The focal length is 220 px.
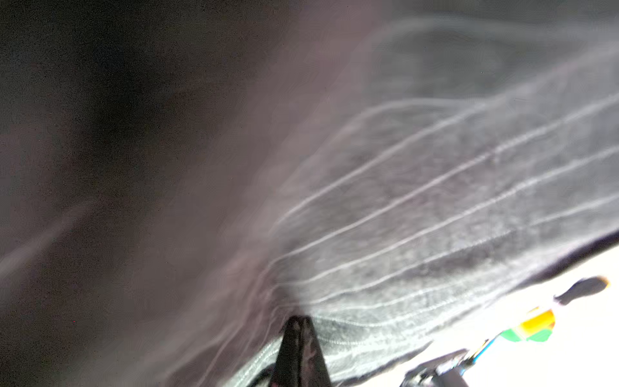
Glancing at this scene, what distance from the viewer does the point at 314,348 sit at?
0.080 m

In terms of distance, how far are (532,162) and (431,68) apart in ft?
0.117

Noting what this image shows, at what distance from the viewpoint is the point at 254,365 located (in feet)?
0.356

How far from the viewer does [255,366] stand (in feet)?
0.360

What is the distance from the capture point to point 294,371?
6.3 centimetres

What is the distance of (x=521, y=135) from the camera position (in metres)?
0.047

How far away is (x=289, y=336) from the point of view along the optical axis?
77mm

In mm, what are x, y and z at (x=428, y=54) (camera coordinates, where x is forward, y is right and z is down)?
(39, 23, -25)

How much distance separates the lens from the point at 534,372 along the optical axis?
52.5cm

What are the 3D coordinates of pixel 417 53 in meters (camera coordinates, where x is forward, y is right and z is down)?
(0.039, 0.021, -0.025)

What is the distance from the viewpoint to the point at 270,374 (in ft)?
0.411

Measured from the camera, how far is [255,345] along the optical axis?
9.4 cm

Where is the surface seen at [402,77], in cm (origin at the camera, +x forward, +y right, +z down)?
(4.0, 1.9, -2.1)
